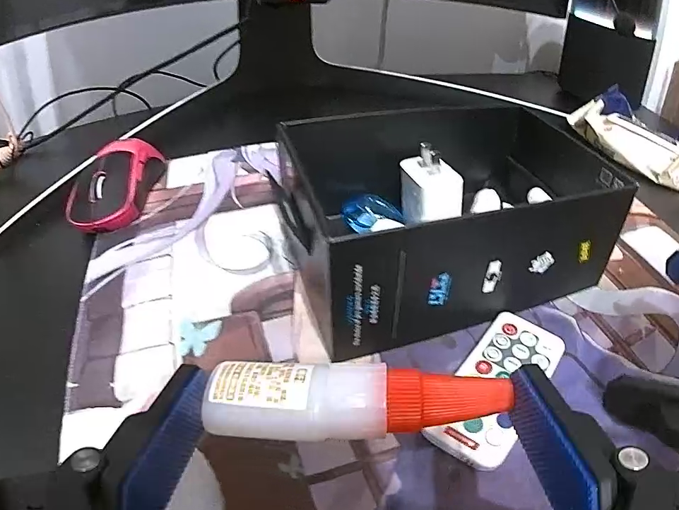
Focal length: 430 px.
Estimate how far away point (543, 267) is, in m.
0.21
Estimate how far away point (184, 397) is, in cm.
9.5
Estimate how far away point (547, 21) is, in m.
0.63
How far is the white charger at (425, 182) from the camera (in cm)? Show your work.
Actual size ≈ 3.7 cm
Edge pixels: (401, 183), (462, 181)
Size in the image = √((462 − 401)² + (183 − 181)²) = 61 px
Distance = focal length × actual size / size in the image = 430 × 3.7 / 61 = 26.1 cm
